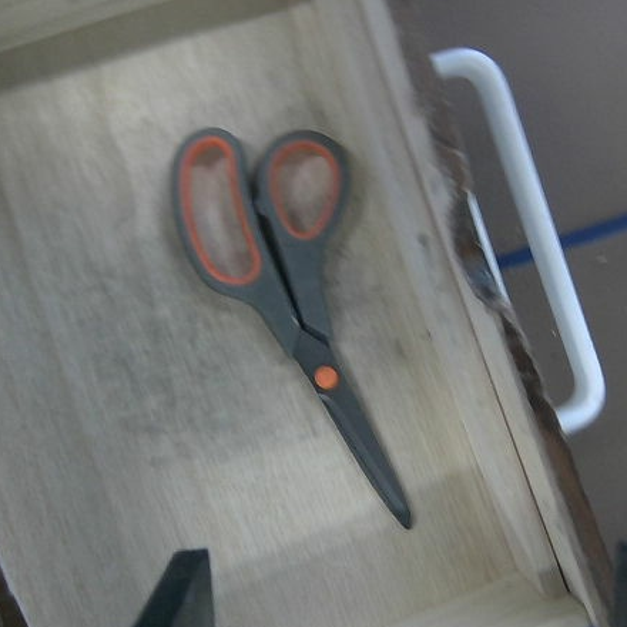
Gripper aimed at the drawer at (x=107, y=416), within 5cm?
1) No
2) Yes
Answer:
1) No
How deep is the drawer relative to the fingertips, in the gripper's pointing direction?
1) 6.1cm
2) 26.4cm
3) 54.6cm
4) 12.7cm
Answer:
4) 12.7cm
